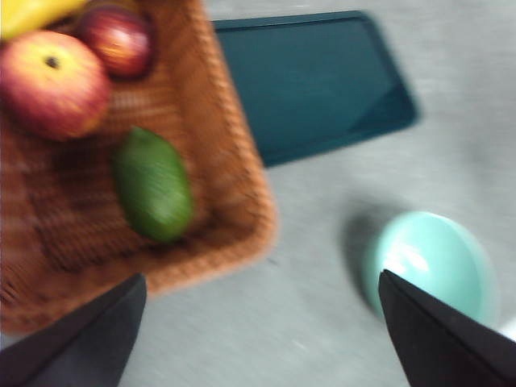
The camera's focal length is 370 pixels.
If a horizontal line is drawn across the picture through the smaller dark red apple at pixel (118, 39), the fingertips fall below it.
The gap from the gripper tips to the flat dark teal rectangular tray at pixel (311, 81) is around 33.1 cm.
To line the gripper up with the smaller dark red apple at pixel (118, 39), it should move 11.0 cm to the left and 8.3 cm up.
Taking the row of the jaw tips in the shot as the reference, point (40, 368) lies below it.
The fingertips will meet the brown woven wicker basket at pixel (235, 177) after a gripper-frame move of 2.5 cm to the left, 2.0 cm down and 17.7 cm forward.
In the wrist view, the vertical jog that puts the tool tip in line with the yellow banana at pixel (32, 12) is 10.2 cm up.
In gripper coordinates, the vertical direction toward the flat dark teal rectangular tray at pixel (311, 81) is up.
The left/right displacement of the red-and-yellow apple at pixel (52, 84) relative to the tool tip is 13.7 cm to the left.
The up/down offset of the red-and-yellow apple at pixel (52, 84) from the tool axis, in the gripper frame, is 5.4 cm up.
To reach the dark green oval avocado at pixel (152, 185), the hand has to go left.
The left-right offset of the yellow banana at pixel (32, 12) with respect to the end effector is 17.2 cm to the left.
